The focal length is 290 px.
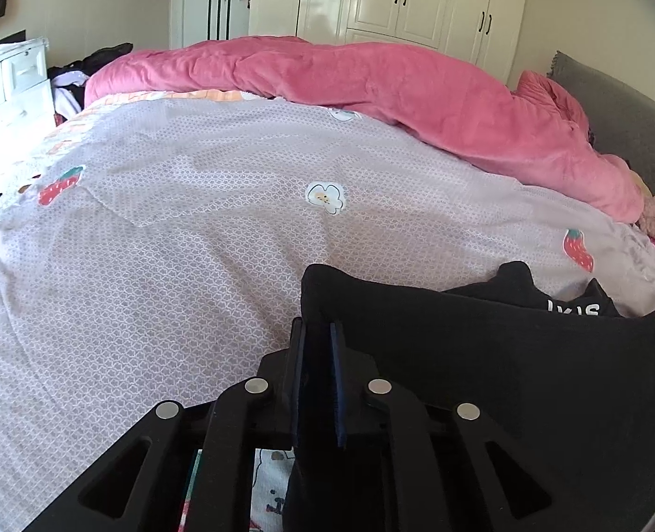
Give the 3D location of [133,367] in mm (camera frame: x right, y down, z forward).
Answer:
(-95, 50, 111)

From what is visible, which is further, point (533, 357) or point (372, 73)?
point (372, 73)

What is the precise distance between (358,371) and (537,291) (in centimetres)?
18.2

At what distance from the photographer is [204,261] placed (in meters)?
0.16

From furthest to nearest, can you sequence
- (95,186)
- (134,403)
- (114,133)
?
1. (114,133)
2. (95,186)
3. (134,403)

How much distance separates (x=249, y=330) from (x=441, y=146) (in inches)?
13.59

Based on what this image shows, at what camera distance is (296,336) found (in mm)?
108

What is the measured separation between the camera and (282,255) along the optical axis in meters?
0.18

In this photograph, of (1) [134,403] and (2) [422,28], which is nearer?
(1) [134,403]

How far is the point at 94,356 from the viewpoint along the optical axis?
0.11m

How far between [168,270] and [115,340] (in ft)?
0.18

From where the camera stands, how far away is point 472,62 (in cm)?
187.5

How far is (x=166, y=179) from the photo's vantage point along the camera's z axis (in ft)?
0.69

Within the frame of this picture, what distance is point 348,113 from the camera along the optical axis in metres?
0.36

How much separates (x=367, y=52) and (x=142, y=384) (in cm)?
51.9

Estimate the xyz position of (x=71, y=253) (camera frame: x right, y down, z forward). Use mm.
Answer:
(-180, -8, 142)

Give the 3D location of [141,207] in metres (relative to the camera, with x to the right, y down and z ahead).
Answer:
(-0.141, -0.045, 0.183)

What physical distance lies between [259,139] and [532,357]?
0.31m

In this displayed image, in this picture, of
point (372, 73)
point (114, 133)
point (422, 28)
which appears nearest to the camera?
point (114, 133)

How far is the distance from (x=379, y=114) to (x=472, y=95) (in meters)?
0.15

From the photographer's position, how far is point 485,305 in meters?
0.16

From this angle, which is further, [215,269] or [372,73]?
[372,73]

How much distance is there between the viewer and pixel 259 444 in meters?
0.06
